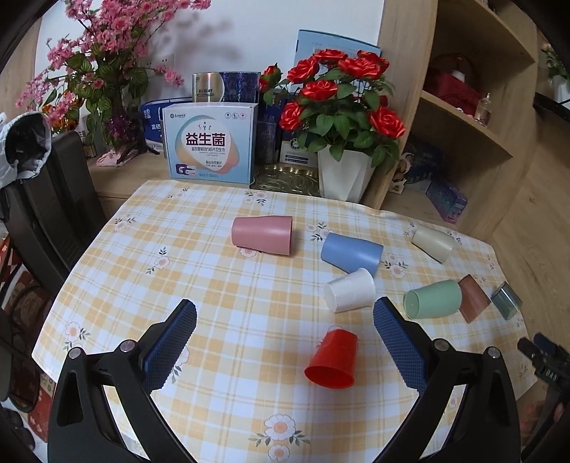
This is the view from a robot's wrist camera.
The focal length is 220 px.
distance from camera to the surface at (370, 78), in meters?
Approximately 0.283 meters.
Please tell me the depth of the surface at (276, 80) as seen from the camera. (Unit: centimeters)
43.7 centimeters from the camera.
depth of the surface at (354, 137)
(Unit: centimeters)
The camera is 39.7 centimeters from the surface at (354, 137).
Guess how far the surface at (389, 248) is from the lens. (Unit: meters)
Around 0.464 meters.
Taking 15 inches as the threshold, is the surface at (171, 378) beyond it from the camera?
no
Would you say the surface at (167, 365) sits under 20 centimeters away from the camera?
yes
